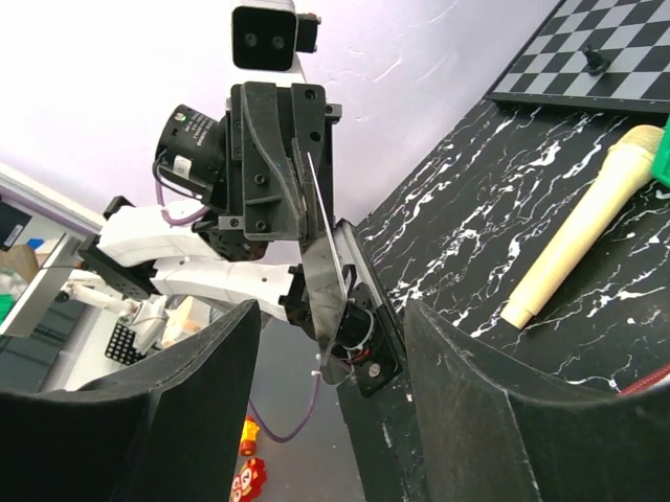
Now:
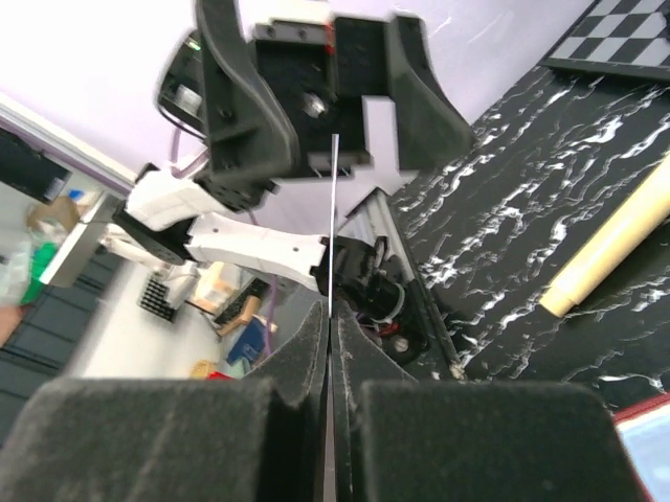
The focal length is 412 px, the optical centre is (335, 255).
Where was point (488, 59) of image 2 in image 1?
[438, 94]
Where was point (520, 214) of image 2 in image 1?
[477, 235]
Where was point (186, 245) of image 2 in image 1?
[152, 278]
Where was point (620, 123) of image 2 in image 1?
[558, 148]
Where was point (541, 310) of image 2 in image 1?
[503, 323]
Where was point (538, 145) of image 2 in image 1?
[489, 171]
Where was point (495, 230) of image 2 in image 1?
[455, 251]
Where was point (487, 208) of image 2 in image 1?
[447, 231]
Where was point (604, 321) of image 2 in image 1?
[561, 329]
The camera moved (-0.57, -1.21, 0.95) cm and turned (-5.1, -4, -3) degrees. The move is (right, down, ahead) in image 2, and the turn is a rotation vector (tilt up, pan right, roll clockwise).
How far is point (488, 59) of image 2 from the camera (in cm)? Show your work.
Same point in image 1: (438, 94)
Lens distortion: small
Corrected for the turn = (438, 94) rotated by (5.1, 4, 3) degrees = (484, 53)
Disparity in y = 53 - 59 = -6 px, too small to triangulate
Estimated depth ~ 69.4 cm
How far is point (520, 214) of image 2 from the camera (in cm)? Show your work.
Same point in image 1: (477, 235)
Lens distortion: small
Corrected for the turn = (477, 235) rotated by (5.1, 4, 3) degrees = (513, 205)
Disparity in y = 205 - 214 = -9 px, too small to triangulate
Estimated depth ~ 52.1 cm
